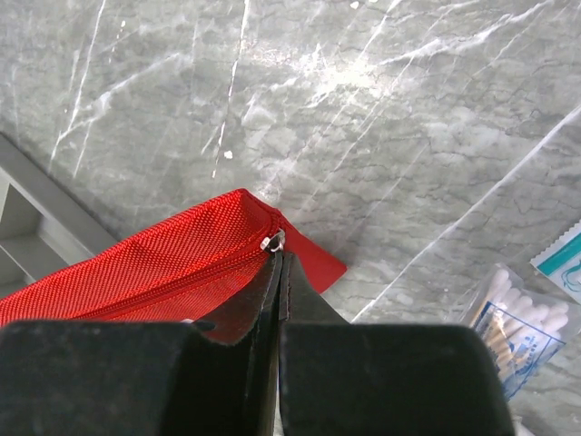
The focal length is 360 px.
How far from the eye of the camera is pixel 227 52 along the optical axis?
0.770ft

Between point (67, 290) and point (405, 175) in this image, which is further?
point (405, 175)

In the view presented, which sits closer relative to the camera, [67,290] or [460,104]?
[67,290]

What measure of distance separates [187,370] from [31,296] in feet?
0.51

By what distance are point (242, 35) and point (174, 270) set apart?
0.528ft

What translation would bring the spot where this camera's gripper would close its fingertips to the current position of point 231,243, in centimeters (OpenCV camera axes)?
(-2.1, -0.7, -0.7)

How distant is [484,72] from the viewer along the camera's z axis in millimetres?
183

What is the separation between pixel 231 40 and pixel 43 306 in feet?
0.61

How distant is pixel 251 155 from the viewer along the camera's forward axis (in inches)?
9.58

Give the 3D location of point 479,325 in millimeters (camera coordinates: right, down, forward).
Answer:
(101, 61, 196)

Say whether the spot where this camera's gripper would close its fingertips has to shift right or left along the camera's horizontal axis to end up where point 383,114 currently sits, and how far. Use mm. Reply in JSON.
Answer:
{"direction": "right", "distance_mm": 55}

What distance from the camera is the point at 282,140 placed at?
233 millimetres

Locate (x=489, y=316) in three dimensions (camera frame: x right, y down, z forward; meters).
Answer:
(0.104, 0.054, 0.191)

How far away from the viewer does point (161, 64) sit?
0.840 ft

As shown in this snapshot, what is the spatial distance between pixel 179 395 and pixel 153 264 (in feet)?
0.39

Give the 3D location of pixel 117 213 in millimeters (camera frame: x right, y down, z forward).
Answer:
(-153, -2, 303)

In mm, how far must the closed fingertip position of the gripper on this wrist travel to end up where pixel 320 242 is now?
91

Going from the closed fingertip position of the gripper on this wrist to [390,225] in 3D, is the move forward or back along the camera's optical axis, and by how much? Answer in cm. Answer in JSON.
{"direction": "forward", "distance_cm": 6.8}

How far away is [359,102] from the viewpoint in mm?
209

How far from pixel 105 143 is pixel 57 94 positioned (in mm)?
65

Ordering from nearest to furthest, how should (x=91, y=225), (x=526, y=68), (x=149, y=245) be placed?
(x=149, y=245) < (x=526, y=68) < (x=91, y=225)

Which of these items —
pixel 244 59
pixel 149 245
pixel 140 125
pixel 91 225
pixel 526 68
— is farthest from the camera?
pixel 91 225

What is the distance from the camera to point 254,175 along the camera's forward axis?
0.25 meters

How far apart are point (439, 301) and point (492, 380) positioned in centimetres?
20.1

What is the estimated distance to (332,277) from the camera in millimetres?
224

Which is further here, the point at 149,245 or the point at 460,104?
the point at 460,104

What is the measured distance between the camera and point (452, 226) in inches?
8.04
